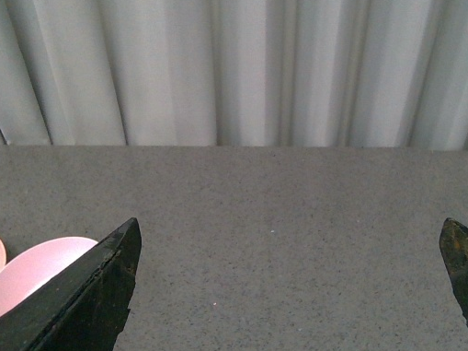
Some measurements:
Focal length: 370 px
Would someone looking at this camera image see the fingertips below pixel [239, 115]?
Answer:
yes
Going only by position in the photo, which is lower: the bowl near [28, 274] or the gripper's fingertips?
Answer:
the bowl near [28, 274]
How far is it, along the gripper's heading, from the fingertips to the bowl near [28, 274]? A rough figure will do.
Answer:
20 centimetres
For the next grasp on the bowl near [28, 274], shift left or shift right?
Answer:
left
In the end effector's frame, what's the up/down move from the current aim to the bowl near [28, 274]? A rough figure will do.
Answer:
down: 25 centimetres
